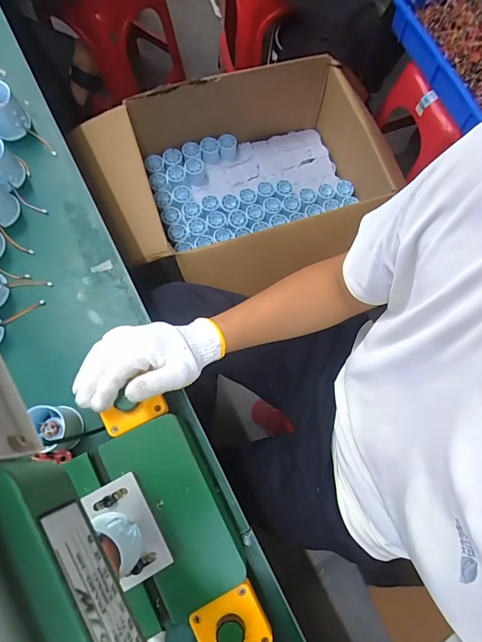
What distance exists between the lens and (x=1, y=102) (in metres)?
0.56

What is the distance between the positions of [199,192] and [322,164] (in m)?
0.41

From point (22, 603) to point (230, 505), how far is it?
358 mm

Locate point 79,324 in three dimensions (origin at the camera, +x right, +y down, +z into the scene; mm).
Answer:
(-212, 7, 507)

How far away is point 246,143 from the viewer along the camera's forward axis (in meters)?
1.24

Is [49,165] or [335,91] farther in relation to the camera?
[335,91]

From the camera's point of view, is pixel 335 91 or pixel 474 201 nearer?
pixel 474 201

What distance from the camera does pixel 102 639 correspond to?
12.3cm

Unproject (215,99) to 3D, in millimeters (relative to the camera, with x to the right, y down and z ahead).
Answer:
(-66, -598, 1067)

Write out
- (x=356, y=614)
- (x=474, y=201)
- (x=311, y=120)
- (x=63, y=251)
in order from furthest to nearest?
(x=311, y=120), (x=356, y=614), (x=63, y=251), (x=474, y=201)

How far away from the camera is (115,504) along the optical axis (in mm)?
372

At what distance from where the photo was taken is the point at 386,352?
40.9 cm

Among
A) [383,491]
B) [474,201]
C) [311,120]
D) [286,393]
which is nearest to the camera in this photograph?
[474,201]

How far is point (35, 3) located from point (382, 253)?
1358mm

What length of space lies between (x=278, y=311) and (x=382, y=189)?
80.9cm

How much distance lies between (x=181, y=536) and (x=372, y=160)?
1.07 meters

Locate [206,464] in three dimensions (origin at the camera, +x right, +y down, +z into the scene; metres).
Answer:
(-0.042, 0.179, 0.453)

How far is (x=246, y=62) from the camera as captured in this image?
1.48 metres

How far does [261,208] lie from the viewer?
3.655 feet

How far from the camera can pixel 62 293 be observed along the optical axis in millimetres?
516

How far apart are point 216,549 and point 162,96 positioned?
1033mm

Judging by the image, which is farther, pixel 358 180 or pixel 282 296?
pixel 358 180

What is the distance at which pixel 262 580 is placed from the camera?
41.8 cm
